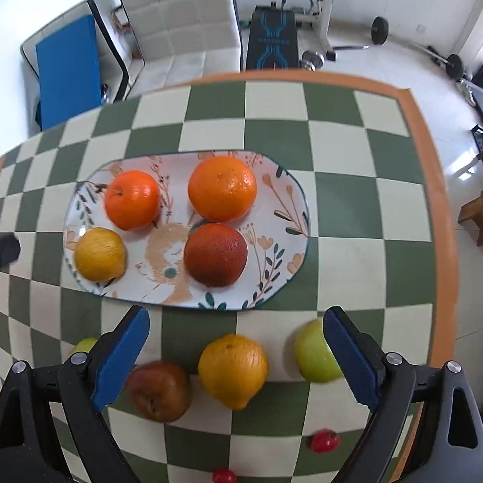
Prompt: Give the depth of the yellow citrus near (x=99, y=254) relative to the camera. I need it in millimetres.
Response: 193 mm

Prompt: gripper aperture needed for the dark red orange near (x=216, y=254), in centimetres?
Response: 5.1 cm

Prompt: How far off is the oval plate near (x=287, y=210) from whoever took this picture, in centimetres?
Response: 22.7 cm

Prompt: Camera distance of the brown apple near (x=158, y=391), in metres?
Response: 0.170 m

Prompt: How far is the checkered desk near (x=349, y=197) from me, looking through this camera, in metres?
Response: 0.240 m

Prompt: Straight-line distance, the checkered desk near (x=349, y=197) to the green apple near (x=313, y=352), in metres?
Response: 0.168 m

